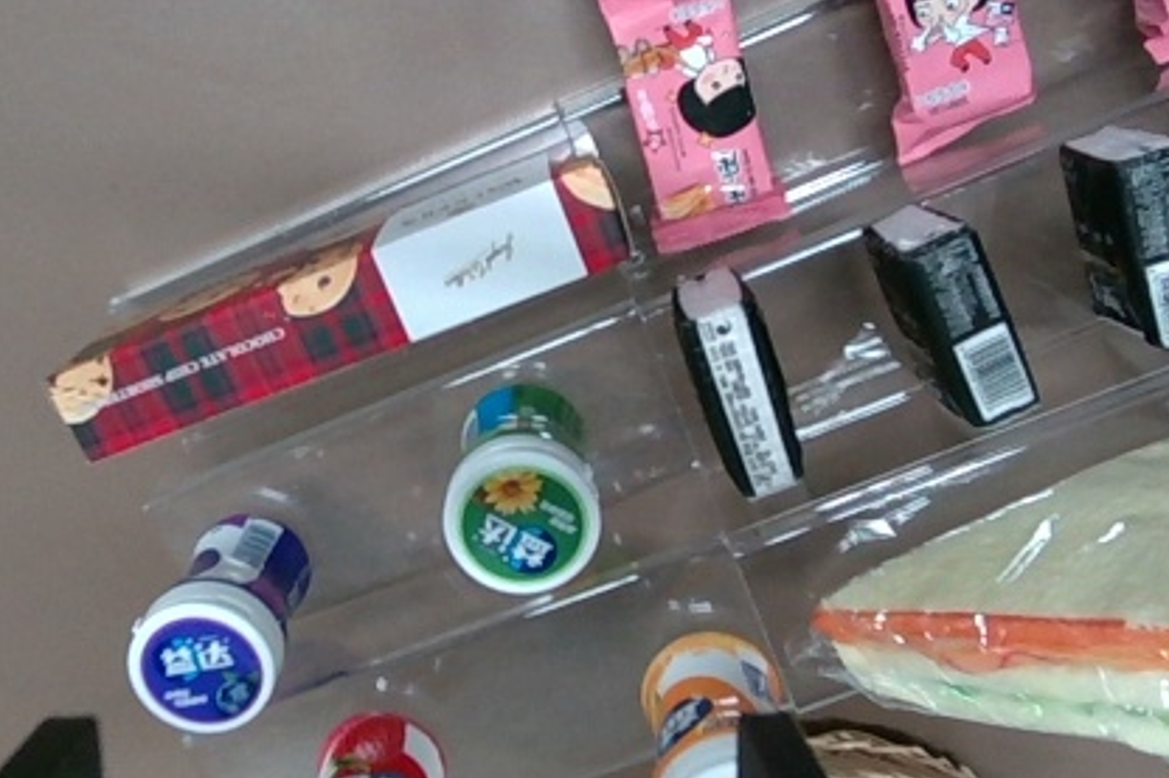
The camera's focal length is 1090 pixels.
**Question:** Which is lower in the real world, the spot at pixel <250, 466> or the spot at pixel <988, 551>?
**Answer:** Of the spot at pixel <250, 466> and the spot at pixel <988, 551>, the spot at pixel <250, 466> is lower.

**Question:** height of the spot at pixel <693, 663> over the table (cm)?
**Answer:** The spot at pixel <693, 663> is 16.9 cm above the table.

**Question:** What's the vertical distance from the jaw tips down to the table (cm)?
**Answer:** The fingertips are 38.5 cm off the table.

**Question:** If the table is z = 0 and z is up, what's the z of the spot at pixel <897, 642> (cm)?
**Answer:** Relative to the table, the height of the spot at pixel <897, 642> is 18.1 cm.

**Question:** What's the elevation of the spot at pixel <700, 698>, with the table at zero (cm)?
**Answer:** The spot at pixel <700, 698> is 18.9 cm above the table.

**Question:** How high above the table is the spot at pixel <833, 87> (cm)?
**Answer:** The spot at pixel <833, 87> is 0.0 cm above the table.

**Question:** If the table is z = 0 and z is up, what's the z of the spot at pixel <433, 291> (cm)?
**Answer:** Relative to the table, the height of the spot at pixel <433, 291> is 11.4 cm.

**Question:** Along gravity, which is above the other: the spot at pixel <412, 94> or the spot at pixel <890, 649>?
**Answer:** Of the spot at pixel <412, 94> and the spot at pixel <890, 649>, the spot at pixel <890, 649> is higher.

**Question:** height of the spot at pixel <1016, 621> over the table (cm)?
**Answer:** The spot at pixel <1016, 621> is 20.9 cm above the table.

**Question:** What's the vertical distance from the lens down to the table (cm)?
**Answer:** The camera is 52.1 cm above the table.

